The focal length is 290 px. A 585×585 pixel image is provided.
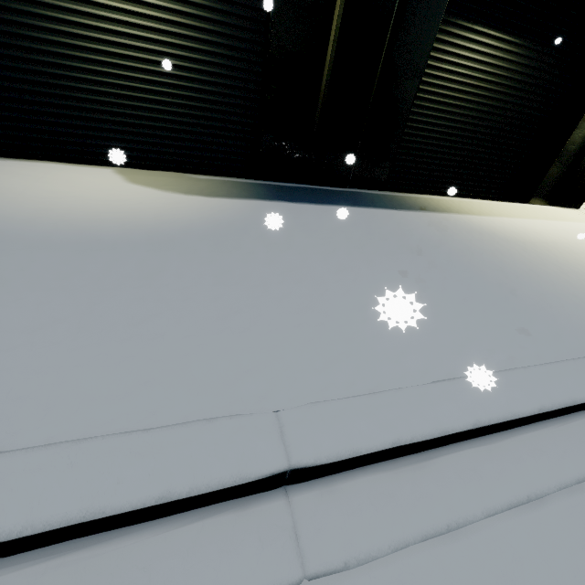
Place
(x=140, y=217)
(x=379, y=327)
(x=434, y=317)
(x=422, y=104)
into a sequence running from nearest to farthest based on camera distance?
(x=379, y=327) → (x=434, y=317) → (x=140, y=217) → (x=422, y=104)

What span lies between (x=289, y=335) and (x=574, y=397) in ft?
7.47

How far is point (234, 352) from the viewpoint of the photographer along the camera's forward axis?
6.98 ft

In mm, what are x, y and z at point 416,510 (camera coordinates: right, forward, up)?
(701, 1655, -1234)

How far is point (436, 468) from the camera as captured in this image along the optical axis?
1.87 metres

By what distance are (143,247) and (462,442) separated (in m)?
3.34

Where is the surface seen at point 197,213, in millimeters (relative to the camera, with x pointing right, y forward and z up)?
(-1305, 4035, 1091)

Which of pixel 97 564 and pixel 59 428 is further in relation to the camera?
pixel 59 428

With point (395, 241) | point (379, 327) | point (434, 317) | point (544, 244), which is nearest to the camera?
point (379, 327)

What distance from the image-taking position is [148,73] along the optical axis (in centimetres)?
485

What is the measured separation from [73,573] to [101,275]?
2.05 meters

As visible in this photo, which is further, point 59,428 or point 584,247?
point 584,247

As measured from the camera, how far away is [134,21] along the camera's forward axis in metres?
4.46

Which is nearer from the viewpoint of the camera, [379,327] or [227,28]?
[379,327]

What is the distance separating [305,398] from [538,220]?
315 inches

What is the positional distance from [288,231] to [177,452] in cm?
309

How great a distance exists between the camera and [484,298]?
3.40m

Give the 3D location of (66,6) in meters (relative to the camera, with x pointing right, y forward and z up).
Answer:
(-3.24, 4.19, 4.09)

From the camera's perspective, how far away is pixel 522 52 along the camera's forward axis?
6.30m

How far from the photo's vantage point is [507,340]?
2.80 m

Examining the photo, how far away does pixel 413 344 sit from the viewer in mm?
2535

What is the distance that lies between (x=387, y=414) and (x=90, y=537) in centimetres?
167

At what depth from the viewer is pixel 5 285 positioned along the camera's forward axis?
2.31 metres
